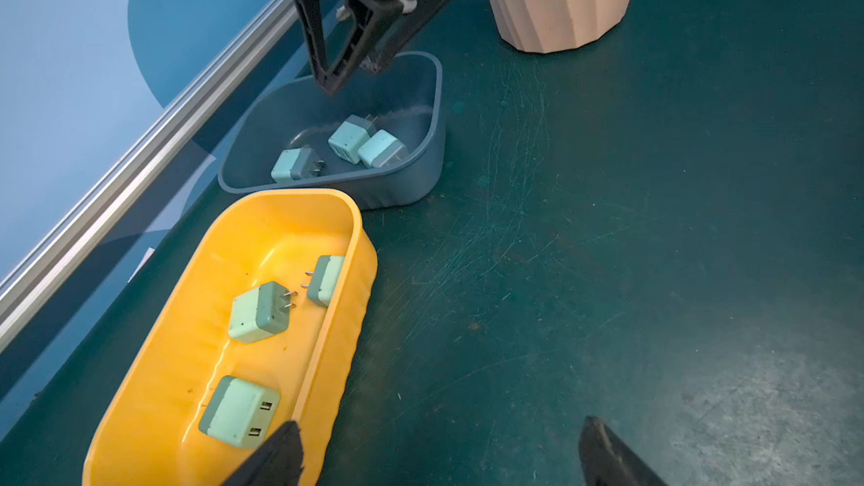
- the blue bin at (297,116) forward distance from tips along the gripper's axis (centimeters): 37.6
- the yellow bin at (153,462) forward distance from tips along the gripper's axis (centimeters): 8.0
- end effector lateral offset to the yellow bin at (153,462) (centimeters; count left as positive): 21.1
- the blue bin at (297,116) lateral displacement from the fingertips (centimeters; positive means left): 18.4
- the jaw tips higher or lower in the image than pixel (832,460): higher
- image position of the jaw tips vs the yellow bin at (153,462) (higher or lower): higher
